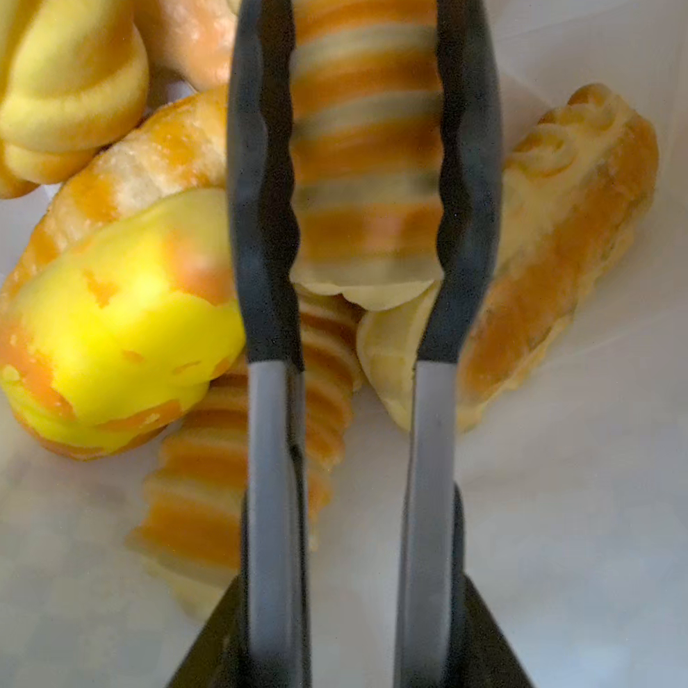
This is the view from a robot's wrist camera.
With the striped ridged roll @ (365, 151) and the twisted roll @ (49, 64) compared, the object at the greater distance from the fingertips is the twisted roll.
The side of the image the yellow-glazed bun must move toward to reach the striped ridged roll @ (365, 151) is the right.
Considering only the image's vertical axis, the way the yellow-glazed bun lies from the striped ridged roll @ (365, 151) is down.
